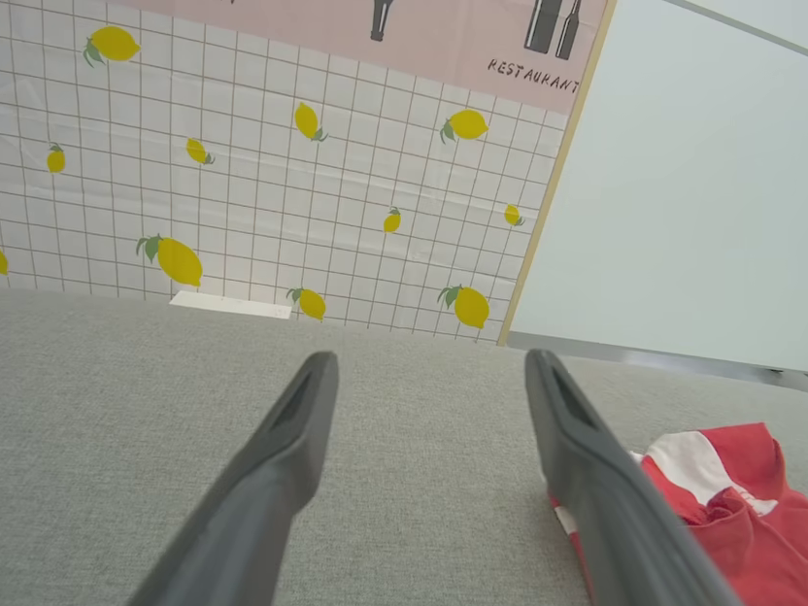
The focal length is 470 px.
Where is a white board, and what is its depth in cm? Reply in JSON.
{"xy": [756, 163], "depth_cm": 108.9}
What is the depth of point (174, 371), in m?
0.337
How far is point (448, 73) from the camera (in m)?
0.802
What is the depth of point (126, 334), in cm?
37.4
